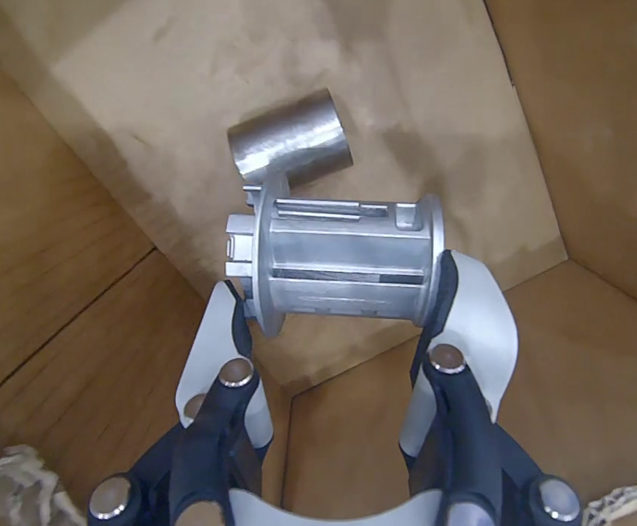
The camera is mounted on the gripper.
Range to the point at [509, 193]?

Approximately 21.1 centimetres.

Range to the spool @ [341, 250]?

Approximately 11.6 centimetres.

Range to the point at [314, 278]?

Approximately 11.8 centimetres.

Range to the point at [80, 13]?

Approximately 17.4 centimetres.

